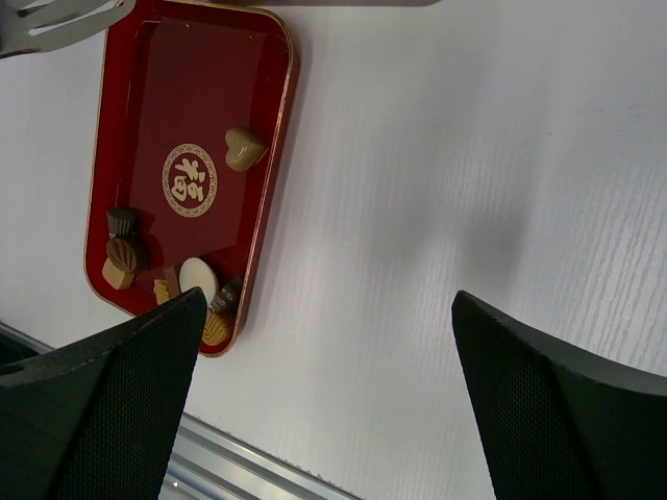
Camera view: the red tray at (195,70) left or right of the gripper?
Left

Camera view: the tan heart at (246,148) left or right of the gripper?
Left

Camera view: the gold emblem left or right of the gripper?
Left

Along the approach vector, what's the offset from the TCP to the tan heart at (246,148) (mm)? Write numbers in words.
One hundred forty-seven millimetres

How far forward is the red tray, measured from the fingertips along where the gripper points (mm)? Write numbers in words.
Two hundred eight millimetres

